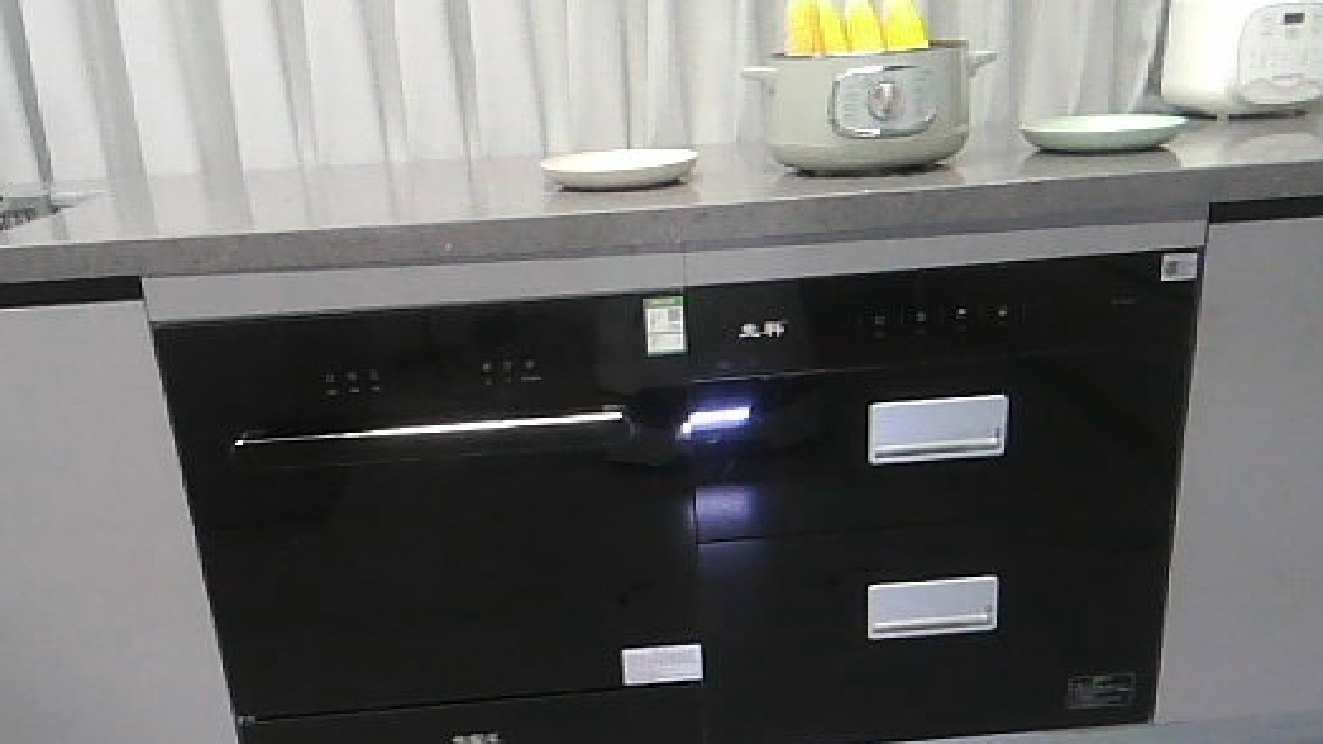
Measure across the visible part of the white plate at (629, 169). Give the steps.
Physical size ≈ 17.8 cm
Opposite edges: (542, 169), (691, 169)
Size in pixels = 691 - 542 = 149 px
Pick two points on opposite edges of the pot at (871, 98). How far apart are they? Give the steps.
Physical size ≈ 12.6 cm
Opposite edges: (868, 54), (877, 170)
Size in pixels = √((877 - 868)² + (170 - 54)²) = 116 px
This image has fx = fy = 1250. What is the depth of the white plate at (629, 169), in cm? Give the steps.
Distance = focal length × physical size / size in pixels = 1250 × 17.8 / 149 = 149.3 cm
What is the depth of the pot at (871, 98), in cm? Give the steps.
Distance = focal length × physical size / size in pixels = 1250 × 12.6 / 116 = 135.8 cm
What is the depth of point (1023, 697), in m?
1.643
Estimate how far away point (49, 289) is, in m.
1.353
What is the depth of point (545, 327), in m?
1.408
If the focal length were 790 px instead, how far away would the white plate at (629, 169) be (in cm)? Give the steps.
Distance = focal length × physical size / size in pixels = 790 × 17.8 / 149 = 94.4 cm
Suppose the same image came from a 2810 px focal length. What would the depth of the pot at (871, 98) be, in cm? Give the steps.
Distance = focal length × physical size / size in pixels = 2810 × 12.6 / 116 = 305.2 cm
